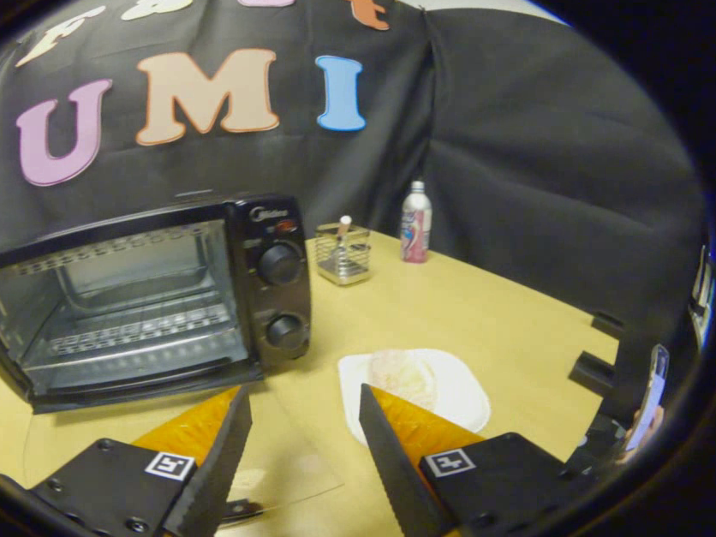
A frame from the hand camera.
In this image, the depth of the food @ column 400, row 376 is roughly 26.5 centimetres.
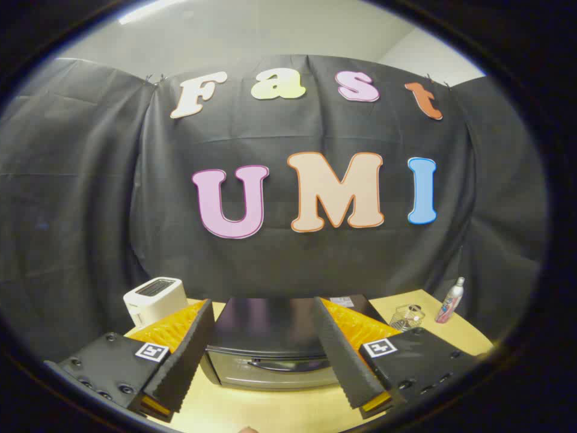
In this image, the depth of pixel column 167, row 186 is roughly 69.6 centimetres.
